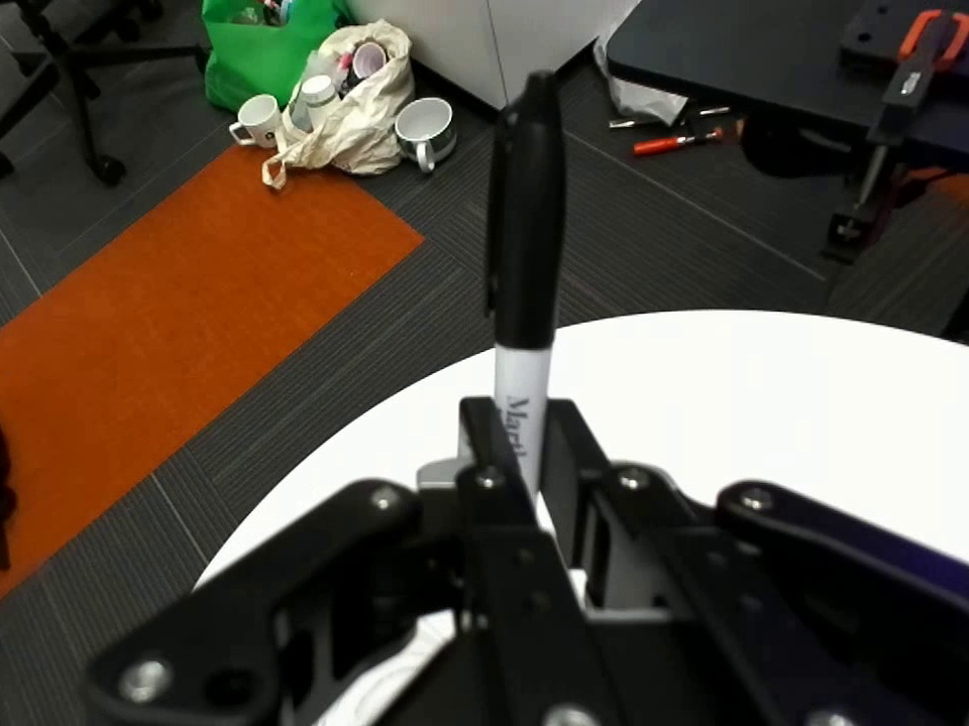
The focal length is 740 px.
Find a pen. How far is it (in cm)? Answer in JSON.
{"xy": [525, 190], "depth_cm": 14.8}
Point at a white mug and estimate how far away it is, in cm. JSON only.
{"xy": [256, 127], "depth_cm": 157.7}
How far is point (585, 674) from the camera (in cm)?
7.5
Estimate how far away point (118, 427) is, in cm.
139.6
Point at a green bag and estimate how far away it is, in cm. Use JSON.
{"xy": [260, 51], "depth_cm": 155.3}
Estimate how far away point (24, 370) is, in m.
1.528
